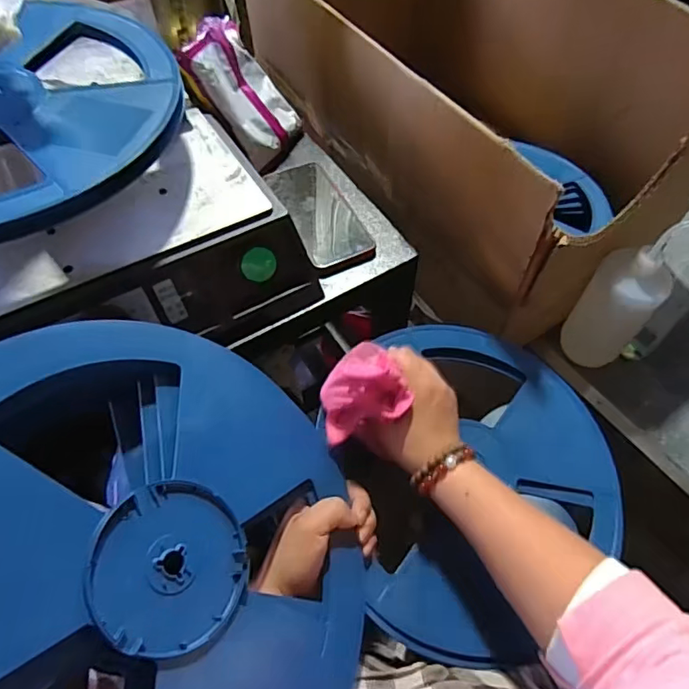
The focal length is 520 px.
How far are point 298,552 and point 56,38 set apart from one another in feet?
1.725

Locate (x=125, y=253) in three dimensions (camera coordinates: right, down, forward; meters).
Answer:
(-0.187, -0.079, 0.466)

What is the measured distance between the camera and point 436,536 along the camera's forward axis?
1.681ft

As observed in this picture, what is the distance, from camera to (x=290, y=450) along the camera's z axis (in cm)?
43.4

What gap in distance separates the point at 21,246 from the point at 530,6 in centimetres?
90.5

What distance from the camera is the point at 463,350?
58.3 cm

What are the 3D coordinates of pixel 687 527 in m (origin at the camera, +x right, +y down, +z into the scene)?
(0.685, 0.365, 0.992)

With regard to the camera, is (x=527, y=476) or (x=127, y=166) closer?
(x=127, y=166)

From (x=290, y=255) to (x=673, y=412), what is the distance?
1.967 ft

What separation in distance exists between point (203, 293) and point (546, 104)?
2.736 ft

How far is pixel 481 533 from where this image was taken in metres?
0.406

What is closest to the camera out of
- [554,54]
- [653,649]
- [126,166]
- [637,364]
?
[653,649]

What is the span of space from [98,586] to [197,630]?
6.6 centimetres

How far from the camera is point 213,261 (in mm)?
487

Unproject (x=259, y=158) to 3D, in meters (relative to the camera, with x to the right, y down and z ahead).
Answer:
(-0.097, -0.219, 0.621)

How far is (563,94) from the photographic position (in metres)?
0.944

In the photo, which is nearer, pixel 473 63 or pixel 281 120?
pixel 281 120

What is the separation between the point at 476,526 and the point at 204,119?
19.09 inches

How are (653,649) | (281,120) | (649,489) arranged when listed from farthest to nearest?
(649,489), (281,120), (653,649)

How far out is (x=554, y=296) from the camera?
731 mm

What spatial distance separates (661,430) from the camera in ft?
2.280

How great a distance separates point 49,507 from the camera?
30.5 centimetres
